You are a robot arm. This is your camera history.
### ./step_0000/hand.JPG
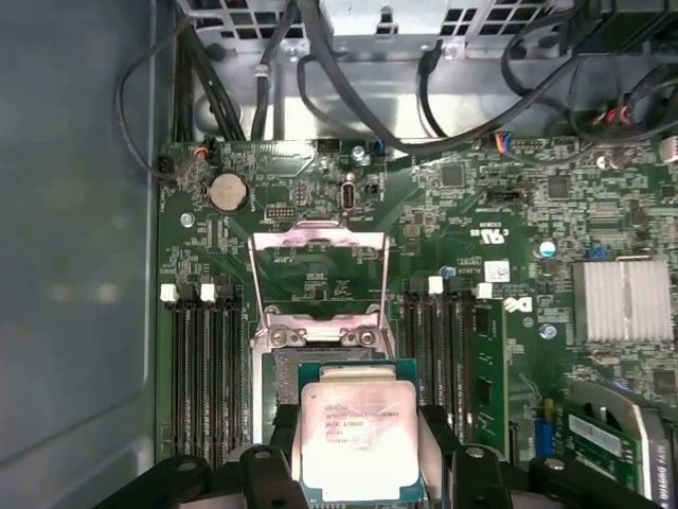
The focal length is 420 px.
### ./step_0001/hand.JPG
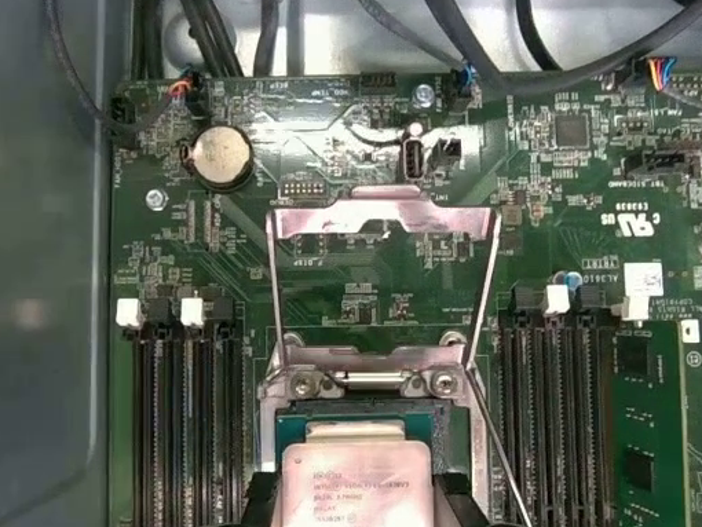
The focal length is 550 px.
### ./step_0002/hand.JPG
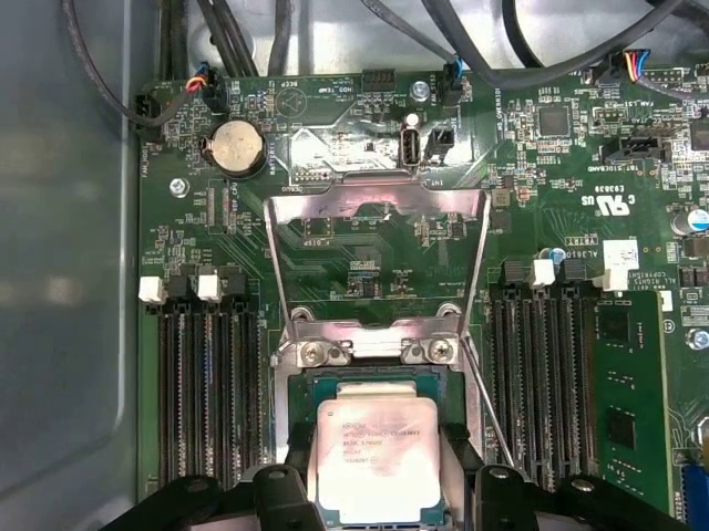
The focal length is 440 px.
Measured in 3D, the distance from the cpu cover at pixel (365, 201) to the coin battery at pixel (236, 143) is 0.053 m.
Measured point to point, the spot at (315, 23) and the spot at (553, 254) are 0.138 m apart.
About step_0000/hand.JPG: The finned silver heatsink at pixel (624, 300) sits 0.213 m from the camera.
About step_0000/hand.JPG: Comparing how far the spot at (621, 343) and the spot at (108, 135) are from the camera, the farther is the spot at (621, 343).
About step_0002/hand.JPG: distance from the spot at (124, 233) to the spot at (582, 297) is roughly 0.169 m
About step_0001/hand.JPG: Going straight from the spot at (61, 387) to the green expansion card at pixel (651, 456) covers 0.175 m.
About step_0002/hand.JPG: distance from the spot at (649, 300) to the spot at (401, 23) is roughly 0.141 m
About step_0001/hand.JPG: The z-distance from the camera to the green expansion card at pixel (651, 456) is 0.162 m.
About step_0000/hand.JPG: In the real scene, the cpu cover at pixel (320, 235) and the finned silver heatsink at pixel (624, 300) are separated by 0.161 m, point to point.
